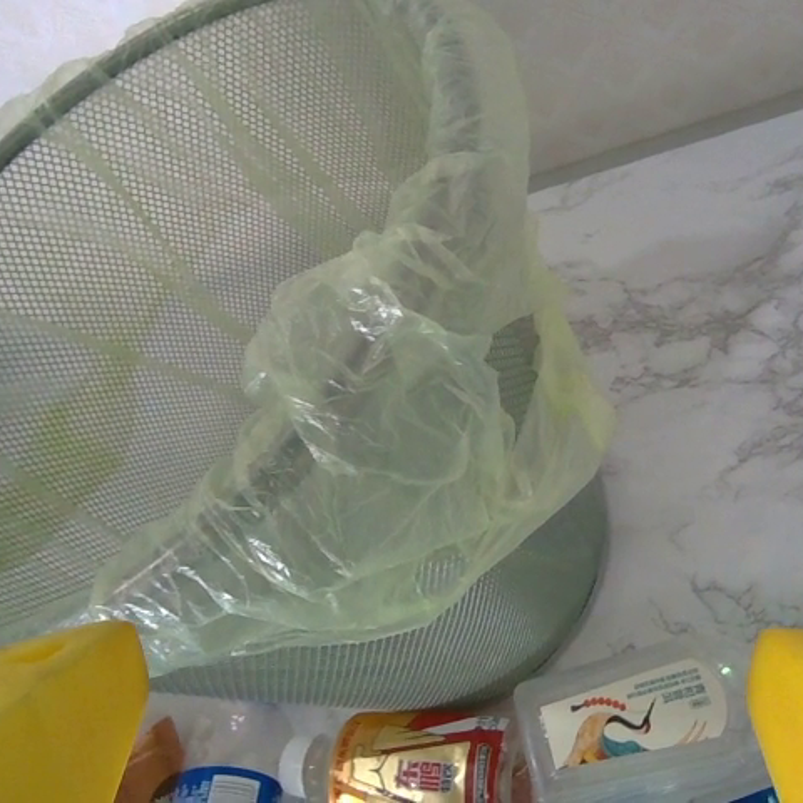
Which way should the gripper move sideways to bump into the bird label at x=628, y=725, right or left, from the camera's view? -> right
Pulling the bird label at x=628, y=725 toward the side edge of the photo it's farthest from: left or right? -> left
